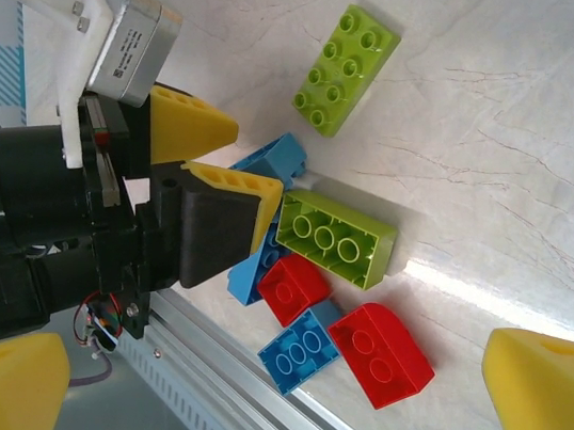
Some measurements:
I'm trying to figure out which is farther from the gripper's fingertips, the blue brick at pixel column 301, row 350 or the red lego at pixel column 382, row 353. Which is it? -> blue brick
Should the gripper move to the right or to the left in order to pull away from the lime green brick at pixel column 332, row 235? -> left
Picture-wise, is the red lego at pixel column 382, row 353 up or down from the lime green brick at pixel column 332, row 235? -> down
